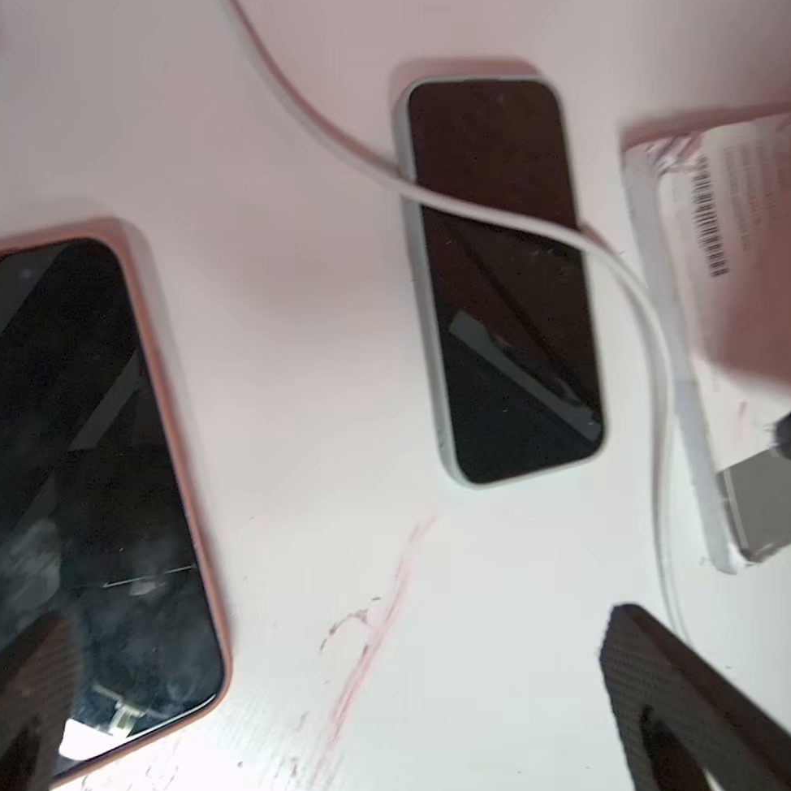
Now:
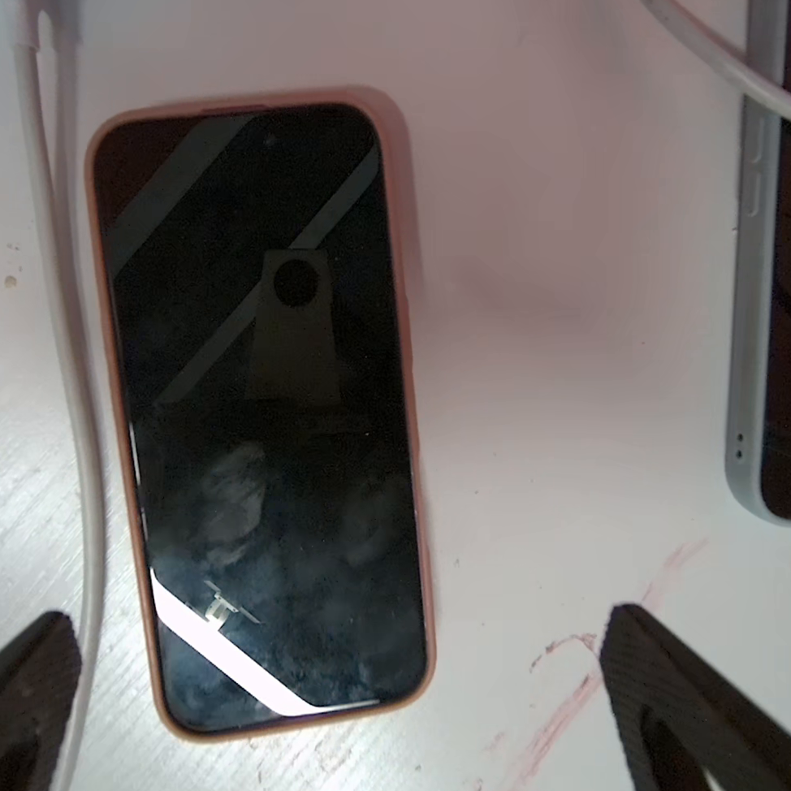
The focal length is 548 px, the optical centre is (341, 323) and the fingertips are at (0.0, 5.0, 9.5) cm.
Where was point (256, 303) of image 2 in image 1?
[33, 405]
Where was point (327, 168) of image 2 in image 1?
[80, 288]
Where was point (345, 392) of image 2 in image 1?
[119, 461]
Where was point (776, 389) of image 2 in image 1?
[454, 392]
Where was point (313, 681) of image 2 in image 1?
[127, 711]
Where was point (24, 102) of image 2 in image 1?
out of view
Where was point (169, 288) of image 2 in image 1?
out of view
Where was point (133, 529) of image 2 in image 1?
out of view
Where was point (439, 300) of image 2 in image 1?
[197, 375]
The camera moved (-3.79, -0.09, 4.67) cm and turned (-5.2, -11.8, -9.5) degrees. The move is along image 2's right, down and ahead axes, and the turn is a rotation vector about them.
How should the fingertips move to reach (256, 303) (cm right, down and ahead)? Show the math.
Same point in image 1: (33, 405)
Lens distortion: small
Without the rotation = (33, 405) rotated by (5.2, 11.8, 9.5) degrees = (164, 312)
Disparity in x = 164 - 256 = -92 px
Pixels from centre = 164 - 341 = -177 px
Depth = (focal length * move right - pixels from centre * move ahead) / disparity = (548 * (-3.79) - (-177) * 4.67) / (-92) = (-2076.92 - (-826.59)) / (-92) = -1250.33 / (-92) = 13.6 cm
Right of the camera = (x - centre x) * depth / focal length = (256 - 341) * 13.6 / 548 = -2.1 cm
Down from the camera = (y - centre y) * depth / focal length = (303 - 323) * 13.6 / 548 = -0.5 cm
From the fingertips = (right, down, depth) - fingertips = (-2.1, -0.5, 13.6) - (0.0, 5.0, 9.5) = (-2.1, -5.5, 4.1) cm
Between the fingers? no
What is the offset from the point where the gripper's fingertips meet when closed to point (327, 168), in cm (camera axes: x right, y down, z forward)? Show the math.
Same point in image 1: (80, 288)
Lens distortion: small
Without the rotation = (80, 288) rotated by (5.2, 11.8, 9.5) degrees = (218, 211)
Disparity in x = 218 - 327 = -109 px
Pixels from centre = 218 - 341 = -123 px
Depth = (focal length * move right - pixels from centre * move ahead) / disparity = (548 * (-3.79) - (-123) * 4.67) / (-109) = (-2076.92 - (-574.41)) / (-109) = -1502.51 / (-109) = 13.8 cm
Right of the camera ≈ -0.3 cm
Down from the camera ≈ -3.7 cm
From the fingertips = (right, down, depth) - fingertips = (-0.3, -3.7, 13.8) - (0.0, 5.0, 9.5) = (-0.3, -8.7, 4.3) cm
Between the fingers? no
